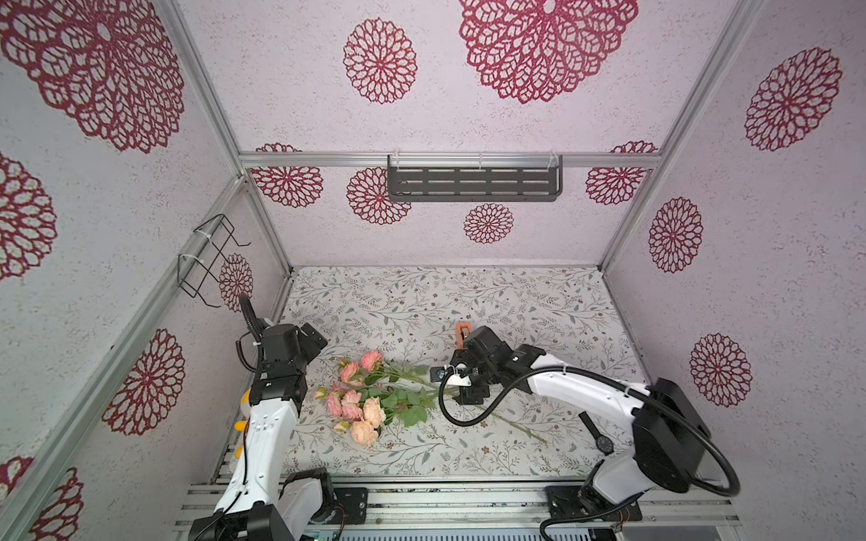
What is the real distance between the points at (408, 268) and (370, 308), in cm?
22.2
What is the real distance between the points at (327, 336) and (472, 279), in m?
0.529
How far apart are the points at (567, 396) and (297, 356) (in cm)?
48.9
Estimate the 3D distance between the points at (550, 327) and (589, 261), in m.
0.374
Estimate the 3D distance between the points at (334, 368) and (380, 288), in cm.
33.1
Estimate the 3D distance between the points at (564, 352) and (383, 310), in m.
0.587
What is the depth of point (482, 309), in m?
1.122
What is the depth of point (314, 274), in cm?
122.2
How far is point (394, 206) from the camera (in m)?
1.089
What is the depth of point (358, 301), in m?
1.141
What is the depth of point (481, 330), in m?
0.677
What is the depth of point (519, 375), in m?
0.593
